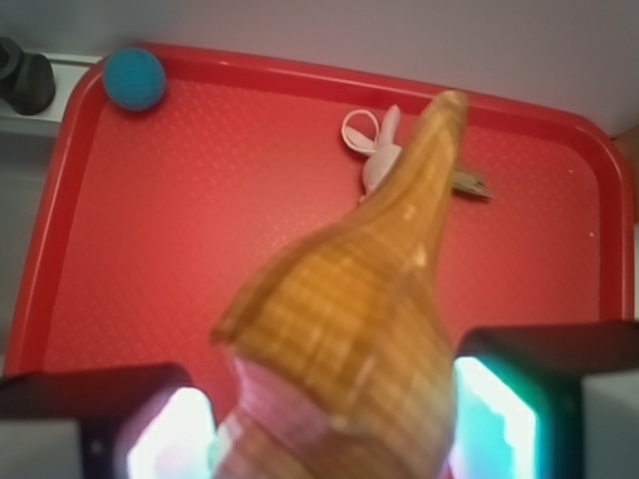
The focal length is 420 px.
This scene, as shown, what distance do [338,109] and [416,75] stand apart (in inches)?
2.40

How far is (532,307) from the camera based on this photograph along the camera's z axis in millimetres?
289

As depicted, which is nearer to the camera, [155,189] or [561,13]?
[561,13]

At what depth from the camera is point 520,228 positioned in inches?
11.77

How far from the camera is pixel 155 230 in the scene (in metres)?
0.284

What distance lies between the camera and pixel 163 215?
286mm

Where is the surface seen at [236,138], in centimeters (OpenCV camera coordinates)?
(-6.0, -7.3, 29.9)

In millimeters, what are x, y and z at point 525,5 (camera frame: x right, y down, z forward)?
(117, -133, 225)

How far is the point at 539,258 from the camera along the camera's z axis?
11.62 inches

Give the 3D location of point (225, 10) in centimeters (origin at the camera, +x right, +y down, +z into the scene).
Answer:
(-6.1, -14.7, 26.2)

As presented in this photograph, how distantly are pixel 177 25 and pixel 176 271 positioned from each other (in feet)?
0.552

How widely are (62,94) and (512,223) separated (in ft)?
1.156

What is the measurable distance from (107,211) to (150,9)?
138 mm

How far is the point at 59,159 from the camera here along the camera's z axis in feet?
0.910

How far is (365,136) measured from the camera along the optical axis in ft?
0.973

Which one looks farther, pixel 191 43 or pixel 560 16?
pixel 191 43

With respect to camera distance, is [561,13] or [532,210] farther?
[532,210]

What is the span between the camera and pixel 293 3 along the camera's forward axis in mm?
250

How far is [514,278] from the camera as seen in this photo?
29.2 centimetres

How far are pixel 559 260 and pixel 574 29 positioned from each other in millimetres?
156

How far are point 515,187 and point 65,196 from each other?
1.051ft
